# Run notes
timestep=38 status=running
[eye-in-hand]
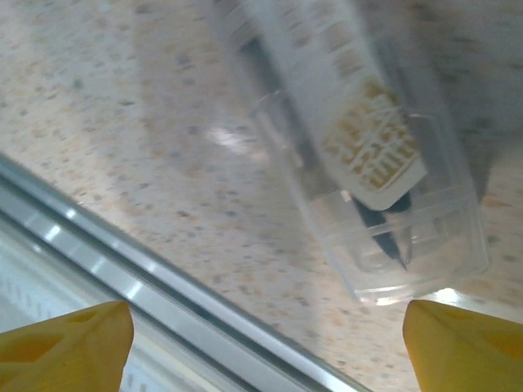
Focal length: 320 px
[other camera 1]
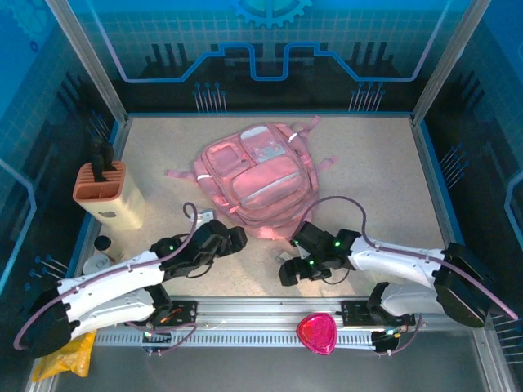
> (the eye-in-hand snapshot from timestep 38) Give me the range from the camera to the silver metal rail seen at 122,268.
The camera sees the silver metal rail seen at 122,268 at a depth of 17.1 centimetres.
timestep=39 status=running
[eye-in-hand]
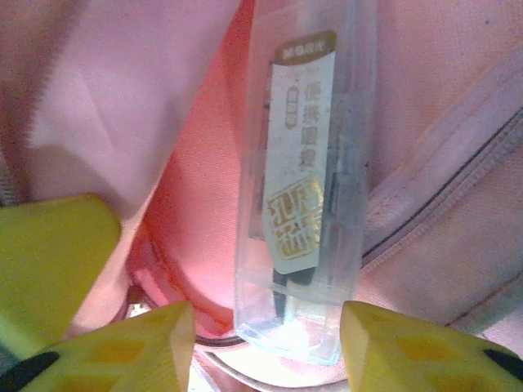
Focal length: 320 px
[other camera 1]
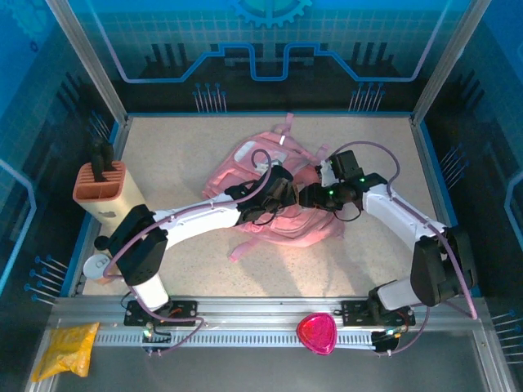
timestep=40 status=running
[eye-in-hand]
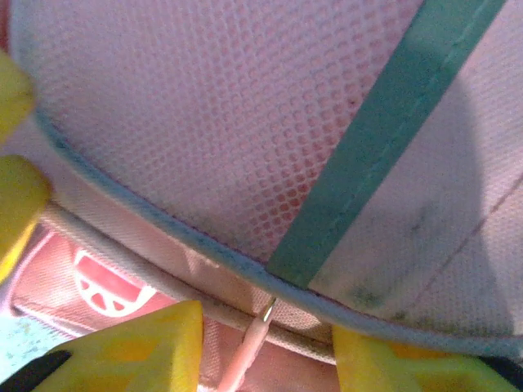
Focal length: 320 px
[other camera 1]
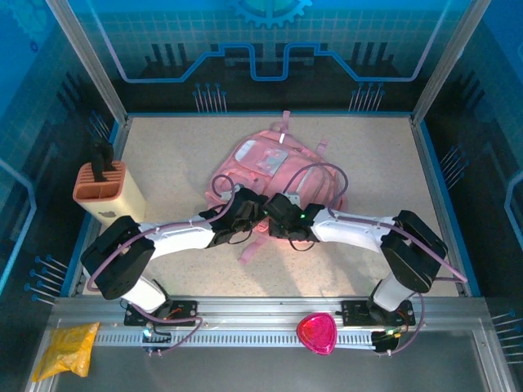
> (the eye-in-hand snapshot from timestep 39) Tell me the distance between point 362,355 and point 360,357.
In the real scene, point 362,355 and point 360,357 are separated by 0.2 centimetres, point to point.
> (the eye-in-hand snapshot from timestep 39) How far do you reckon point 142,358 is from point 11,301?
In the real scene, point 142,358 and point 11,301 are separated by 3.1 centimetres, point to point.
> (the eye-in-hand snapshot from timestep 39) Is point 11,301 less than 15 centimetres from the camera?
yes
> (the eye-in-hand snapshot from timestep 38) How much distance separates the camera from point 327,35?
As far as I can tell, point 327,35 is 8.8 centimetres from the camera.
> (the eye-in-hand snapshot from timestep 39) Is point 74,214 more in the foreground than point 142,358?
no
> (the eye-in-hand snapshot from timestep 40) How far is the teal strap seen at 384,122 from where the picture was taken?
The estimated depth of the teal strap seen at 384,122 from the camera is 6.1 centimetres.
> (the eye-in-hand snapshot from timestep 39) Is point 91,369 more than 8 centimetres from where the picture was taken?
no
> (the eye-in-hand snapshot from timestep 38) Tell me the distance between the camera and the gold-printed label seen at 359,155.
The estimated depth of the gold-printed label seen at 359,155 from the camera is 8.2 centimetres.
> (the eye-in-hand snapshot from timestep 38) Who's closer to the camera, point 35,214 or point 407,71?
Weighing point 35,214 against point 407,71 for camera distance, the nearer is point 407,71.
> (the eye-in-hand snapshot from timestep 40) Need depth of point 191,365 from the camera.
Measured from the camera, point 191,365 is 7.6 centimetres away.
